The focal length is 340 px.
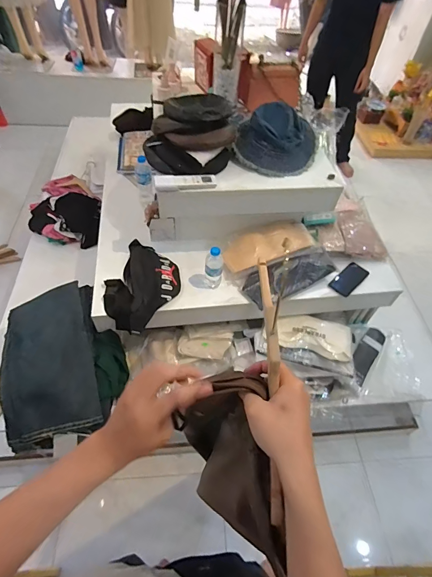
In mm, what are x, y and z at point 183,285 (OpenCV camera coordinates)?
(-110, -12, 1171)

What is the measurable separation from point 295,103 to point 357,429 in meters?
1.358

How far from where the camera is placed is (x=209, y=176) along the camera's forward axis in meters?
1.056

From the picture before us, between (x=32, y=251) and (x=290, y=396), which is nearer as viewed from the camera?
(x=290, y=396)

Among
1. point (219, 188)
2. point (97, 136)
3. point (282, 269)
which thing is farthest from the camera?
point (97, 136)

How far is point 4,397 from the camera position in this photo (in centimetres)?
99.7

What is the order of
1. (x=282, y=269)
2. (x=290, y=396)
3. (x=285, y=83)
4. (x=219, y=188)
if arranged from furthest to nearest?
1. (x=285, y=83)
2. (x=282, y=269)
3. (x=219, y=188)
4. (x=290, y=396)

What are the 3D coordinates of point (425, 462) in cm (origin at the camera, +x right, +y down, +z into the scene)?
(86.2, 71.6, 140.1)

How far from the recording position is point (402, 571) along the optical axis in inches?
42.29

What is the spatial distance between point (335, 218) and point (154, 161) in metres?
0.692

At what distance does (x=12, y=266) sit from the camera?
1882 millimetres

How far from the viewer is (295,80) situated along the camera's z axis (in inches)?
50.23

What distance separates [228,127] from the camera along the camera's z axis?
1079 millimetres

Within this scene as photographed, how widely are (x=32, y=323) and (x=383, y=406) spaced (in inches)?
55.72

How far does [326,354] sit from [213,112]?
0.870 meters

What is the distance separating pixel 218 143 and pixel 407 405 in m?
1.273

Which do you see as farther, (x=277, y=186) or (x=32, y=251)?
(x=32, y=251)

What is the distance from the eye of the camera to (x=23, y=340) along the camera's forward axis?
1097 millimetres

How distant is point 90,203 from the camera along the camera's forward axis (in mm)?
1717

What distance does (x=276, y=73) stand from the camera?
124.9 cm

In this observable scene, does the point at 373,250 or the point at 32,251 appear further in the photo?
the point at 32,251

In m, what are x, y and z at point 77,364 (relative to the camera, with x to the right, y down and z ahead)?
(-0.439, 0.243, 1.082)

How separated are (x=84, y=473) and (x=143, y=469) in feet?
3.292
